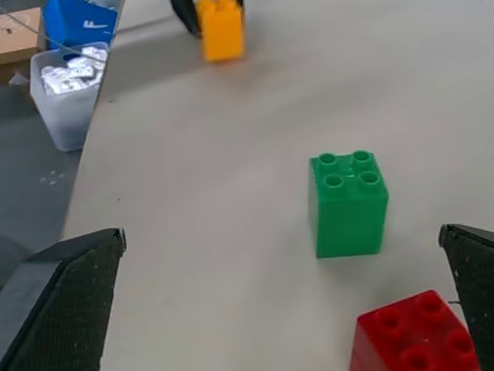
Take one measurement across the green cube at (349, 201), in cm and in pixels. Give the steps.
Real size ≈ 4.7 cm
Edges: (345, 154), (354, 254)
Apparent size = √((354 - 345)² + (254 - 154)²) = 100 px
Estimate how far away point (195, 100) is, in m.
0.348
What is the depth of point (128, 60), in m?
0.411
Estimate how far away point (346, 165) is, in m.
0.217
